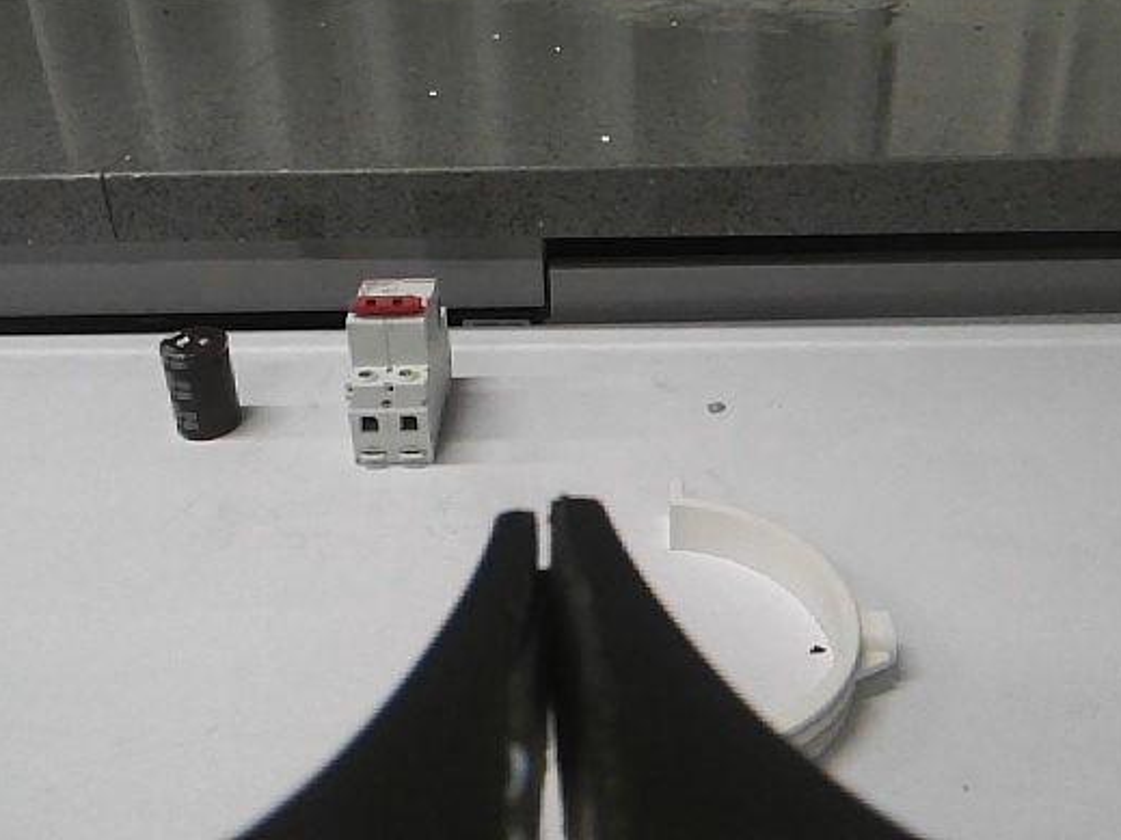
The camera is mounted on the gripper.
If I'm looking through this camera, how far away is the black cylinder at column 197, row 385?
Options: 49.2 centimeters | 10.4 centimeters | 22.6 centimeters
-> 49.2 centimeters
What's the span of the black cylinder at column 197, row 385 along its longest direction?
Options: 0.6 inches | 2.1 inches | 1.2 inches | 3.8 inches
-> 2.1 inches
